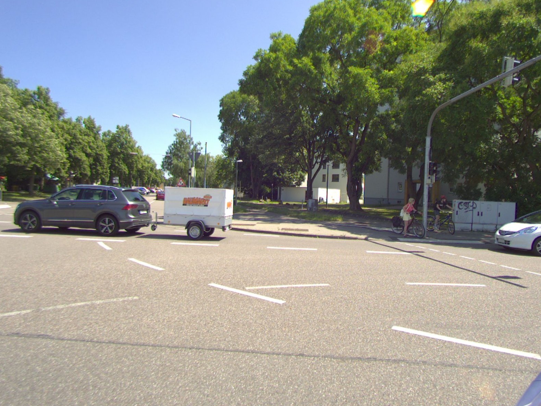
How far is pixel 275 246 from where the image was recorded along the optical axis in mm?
10109

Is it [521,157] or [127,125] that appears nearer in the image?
[521,157]

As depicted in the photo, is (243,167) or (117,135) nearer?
(243,167)

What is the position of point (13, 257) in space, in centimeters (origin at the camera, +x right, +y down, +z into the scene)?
(-530, 109, 724)

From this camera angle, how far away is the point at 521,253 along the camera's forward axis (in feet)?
33.8

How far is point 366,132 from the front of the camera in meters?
29.4

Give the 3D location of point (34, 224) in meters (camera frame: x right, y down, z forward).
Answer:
(-7.83, 0.67, 11.62)

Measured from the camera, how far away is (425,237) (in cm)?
1413

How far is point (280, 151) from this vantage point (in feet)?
144

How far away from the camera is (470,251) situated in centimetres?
1037

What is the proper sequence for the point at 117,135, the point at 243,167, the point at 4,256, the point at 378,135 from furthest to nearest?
1. the point at 117,135
2. the point at 243,167
3. the point at 378,135
4. the point at 4,256

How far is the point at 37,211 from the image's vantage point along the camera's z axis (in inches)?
457

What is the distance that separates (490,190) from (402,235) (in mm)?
8137

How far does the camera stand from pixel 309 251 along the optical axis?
30.5 feet

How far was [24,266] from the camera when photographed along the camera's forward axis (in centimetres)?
648

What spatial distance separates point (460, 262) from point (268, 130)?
33.5m

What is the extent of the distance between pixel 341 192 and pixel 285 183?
46.5 ft

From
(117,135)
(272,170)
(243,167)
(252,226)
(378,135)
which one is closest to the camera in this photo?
(252,226)

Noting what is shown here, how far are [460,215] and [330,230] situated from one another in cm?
670

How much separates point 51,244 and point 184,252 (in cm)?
375

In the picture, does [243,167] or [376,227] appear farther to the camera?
[243,167]

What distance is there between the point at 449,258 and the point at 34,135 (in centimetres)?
3996

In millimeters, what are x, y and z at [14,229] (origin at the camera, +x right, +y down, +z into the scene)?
(-8907, 887, 12228)
